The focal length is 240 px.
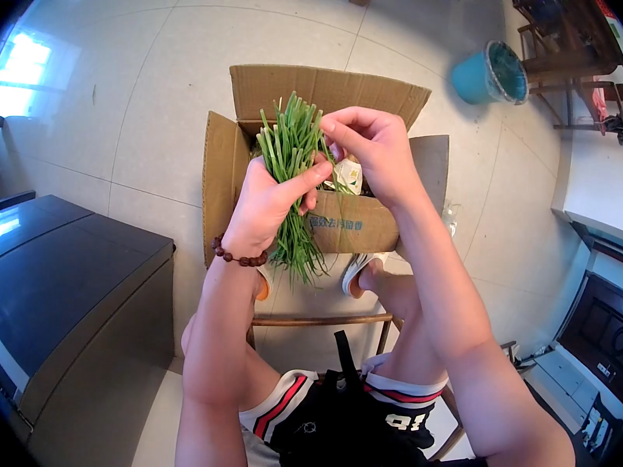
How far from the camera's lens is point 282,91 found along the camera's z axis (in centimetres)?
36.9

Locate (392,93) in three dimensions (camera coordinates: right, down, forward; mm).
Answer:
(147, -256, 367)

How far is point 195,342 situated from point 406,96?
0.521 m

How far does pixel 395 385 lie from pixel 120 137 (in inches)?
45.52

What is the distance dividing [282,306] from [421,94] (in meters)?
0.847

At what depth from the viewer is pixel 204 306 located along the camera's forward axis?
0.252 meters

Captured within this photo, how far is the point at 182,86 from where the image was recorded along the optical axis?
0.637 metres

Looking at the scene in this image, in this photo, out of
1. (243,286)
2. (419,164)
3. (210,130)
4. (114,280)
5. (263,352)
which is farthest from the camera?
(263,352)

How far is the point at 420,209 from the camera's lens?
23.3cm

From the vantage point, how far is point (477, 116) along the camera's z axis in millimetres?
769

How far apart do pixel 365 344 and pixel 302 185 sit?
1020 millimetres

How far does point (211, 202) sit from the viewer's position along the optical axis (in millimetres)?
368

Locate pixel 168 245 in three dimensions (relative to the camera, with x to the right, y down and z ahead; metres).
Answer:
(-0.504, 0.044, 0.736)

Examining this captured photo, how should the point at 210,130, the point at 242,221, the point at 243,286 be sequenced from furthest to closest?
the point at 210,130 → the point at 243,286 → the point at 242,221

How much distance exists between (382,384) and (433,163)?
454 millimetres

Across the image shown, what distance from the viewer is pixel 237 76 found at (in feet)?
1.081

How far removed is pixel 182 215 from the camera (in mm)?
765

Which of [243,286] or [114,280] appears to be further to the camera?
[114,280]

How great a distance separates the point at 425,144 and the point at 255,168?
0.351m

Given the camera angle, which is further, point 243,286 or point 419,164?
point 419,164

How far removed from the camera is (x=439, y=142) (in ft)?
1.229

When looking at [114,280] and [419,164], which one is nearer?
[419,164]

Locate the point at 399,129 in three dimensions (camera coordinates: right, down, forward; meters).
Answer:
(0.091, -0.107, 0.218)
